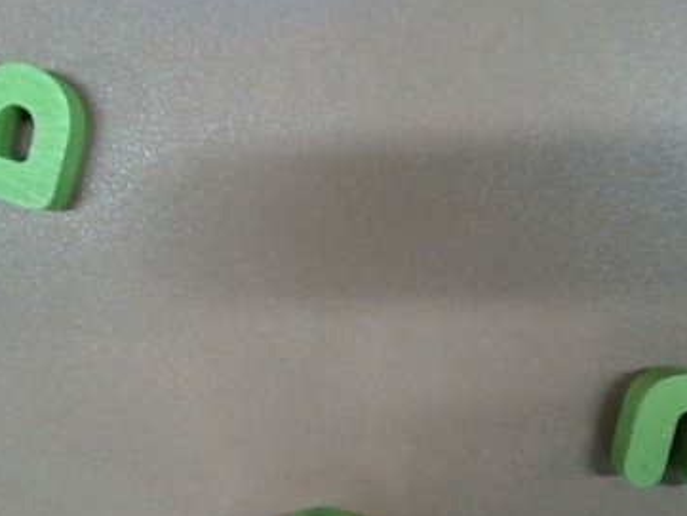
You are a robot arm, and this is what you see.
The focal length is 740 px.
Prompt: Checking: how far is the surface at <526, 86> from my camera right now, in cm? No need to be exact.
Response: About 14 cm.

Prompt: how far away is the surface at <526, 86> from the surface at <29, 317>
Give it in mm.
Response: Looks like 106 mm.

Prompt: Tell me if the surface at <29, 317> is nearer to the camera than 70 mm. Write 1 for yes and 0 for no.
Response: 0

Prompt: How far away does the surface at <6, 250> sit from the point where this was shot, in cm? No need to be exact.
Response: The camera is 14 cm from the surface at <6, 250>.

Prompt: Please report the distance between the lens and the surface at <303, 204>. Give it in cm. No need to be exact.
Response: Around 14 cm.

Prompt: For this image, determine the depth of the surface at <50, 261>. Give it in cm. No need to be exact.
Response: Somewhere near 14 cm.

